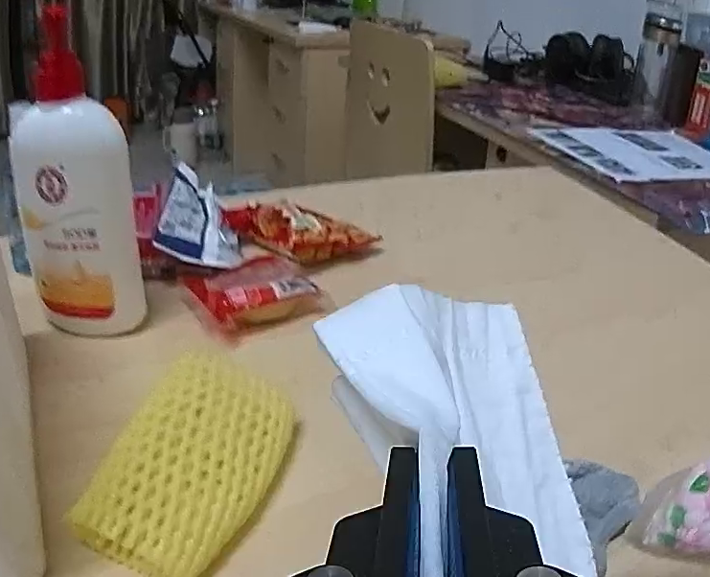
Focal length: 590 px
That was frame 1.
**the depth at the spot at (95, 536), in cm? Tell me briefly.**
Roughly 21.2 cm.

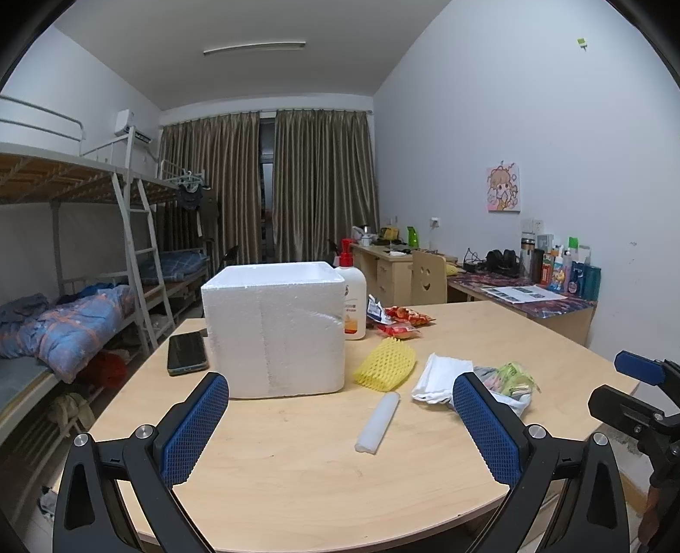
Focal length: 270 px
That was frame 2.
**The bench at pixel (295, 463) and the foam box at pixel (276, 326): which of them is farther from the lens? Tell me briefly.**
I'd go with the foam box.

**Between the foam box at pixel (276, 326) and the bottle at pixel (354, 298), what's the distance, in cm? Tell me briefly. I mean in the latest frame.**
Around 22.6 cm, point to point.

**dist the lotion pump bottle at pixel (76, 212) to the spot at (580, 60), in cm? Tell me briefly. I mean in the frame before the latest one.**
Somewhere around 112.6 cm.

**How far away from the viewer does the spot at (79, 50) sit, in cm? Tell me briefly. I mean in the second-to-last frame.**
It's roughly 296.6 cm from the lens.

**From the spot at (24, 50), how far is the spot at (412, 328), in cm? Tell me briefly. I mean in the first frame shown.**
The distance is about 379.6 cm.

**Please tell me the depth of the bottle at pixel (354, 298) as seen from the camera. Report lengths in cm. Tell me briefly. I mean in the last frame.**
The depth is 51.0 cm.

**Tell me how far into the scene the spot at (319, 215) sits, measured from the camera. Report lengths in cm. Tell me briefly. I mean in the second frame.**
It's roughly 371.9 cm from the lens.

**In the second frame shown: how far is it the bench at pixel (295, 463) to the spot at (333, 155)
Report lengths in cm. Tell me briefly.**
About 391.2 cm.

